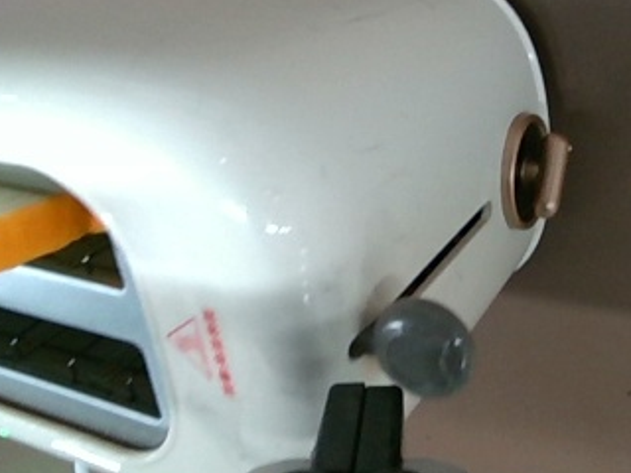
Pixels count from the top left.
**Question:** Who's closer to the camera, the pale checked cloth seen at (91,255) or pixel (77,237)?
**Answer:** Can't see any pale checked cloth

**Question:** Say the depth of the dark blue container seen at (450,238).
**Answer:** Dark blue container not visible

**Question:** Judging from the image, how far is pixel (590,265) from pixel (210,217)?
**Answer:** 18.8 cm

